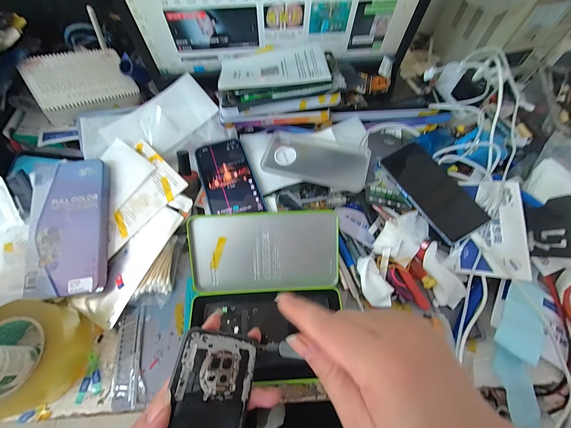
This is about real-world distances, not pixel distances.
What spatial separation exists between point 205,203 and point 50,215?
0.206 metres

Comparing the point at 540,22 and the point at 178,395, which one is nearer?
the point at 178,395

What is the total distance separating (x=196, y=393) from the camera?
205 mm

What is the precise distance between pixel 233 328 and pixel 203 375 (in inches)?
3.94

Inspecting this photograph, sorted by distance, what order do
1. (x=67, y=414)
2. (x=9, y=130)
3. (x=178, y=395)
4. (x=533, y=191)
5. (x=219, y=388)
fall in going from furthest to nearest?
(x=9, y=130) > (x=533, y=191) > (x=67, y=414) > (x=219, y=388) > (x=178, y=395)

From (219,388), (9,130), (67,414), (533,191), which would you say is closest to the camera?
(219,388)

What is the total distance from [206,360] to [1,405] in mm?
239

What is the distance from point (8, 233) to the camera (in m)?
0.361

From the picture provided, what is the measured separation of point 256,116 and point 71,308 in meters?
0.371

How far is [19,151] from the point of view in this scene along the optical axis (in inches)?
15.84

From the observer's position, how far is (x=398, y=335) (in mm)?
146

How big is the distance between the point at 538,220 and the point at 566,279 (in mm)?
90

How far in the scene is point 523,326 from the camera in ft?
0.977

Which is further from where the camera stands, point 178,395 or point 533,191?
point 533,191

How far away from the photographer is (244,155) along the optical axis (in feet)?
1.379

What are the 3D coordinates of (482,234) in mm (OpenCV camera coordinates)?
(273, 28, 349)

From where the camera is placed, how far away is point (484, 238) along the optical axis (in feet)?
1.136

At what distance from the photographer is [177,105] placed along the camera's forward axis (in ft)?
1.388

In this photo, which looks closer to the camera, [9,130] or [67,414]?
[67,414]

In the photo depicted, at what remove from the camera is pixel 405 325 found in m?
0.153

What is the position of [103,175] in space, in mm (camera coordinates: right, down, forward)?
(-266, -56, 368)

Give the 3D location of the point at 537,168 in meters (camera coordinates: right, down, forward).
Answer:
(0.374, -0.068, 0.374)

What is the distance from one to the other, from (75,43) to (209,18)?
267 millimetres
